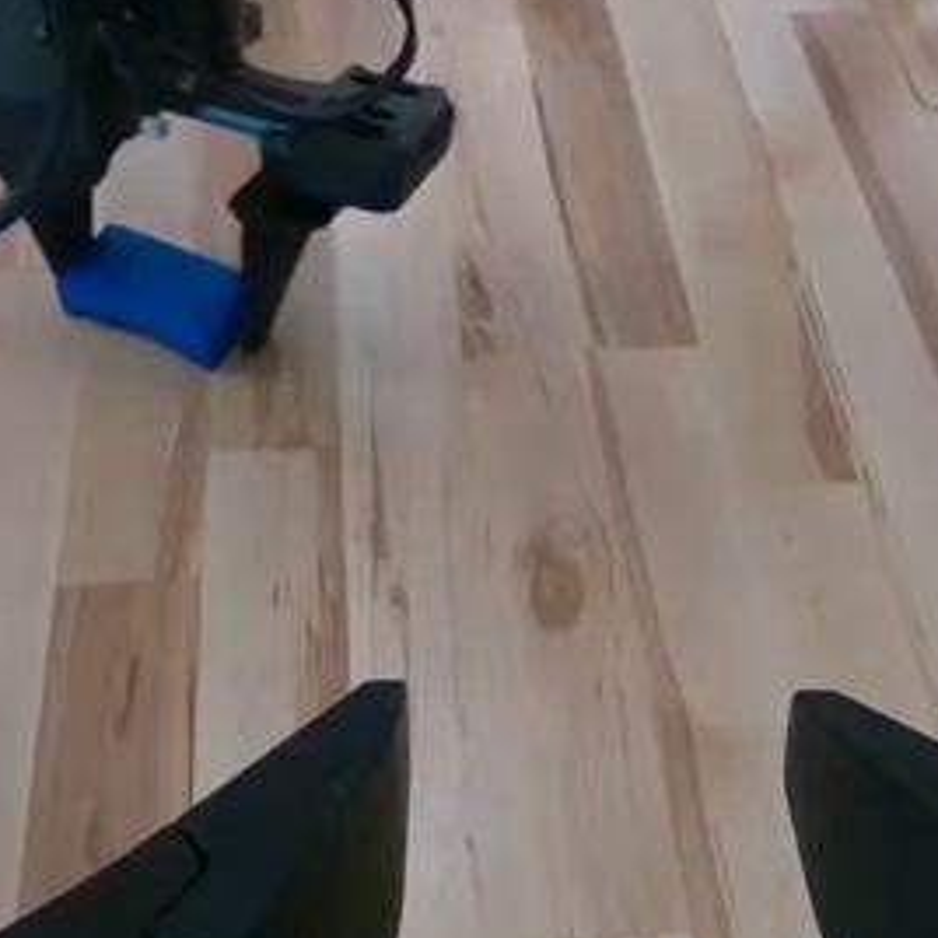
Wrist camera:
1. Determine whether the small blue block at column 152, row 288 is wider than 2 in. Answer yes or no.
no
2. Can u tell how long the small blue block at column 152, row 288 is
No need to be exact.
6 cm
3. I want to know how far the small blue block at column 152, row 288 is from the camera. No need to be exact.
39 cm
